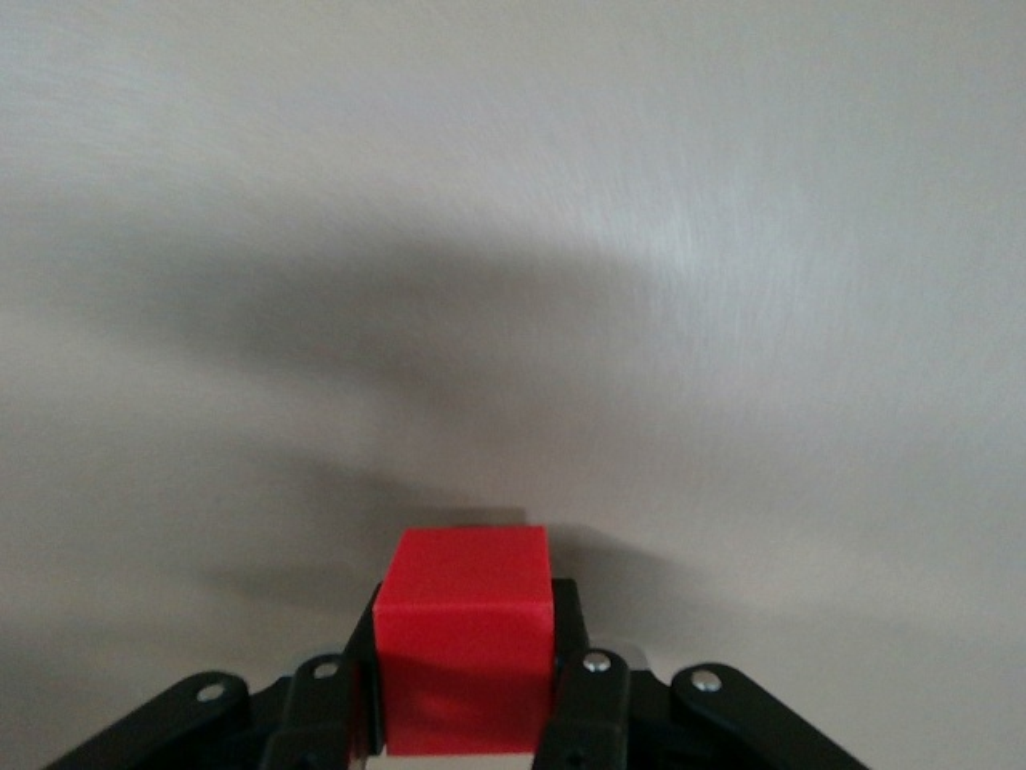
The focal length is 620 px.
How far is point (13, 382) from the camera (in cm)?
16.0
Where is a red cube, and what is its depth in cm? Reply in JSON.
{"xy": [465, 634], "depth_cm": 11.9}
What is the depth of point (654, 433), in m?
0.157
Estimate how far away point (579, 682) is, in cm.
11.0
